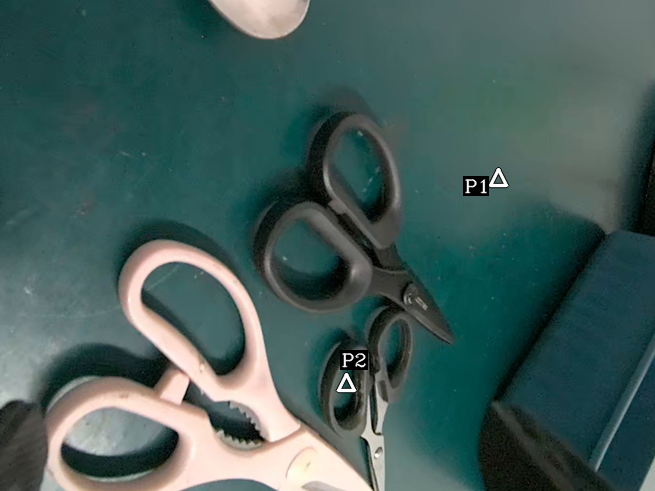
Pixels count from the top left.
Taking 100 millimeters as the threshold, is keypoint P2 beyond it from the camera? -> yes
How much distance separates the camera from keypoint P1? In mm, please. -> 285 millimeters
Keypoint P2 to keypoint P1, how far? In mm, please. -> 136 millimeters
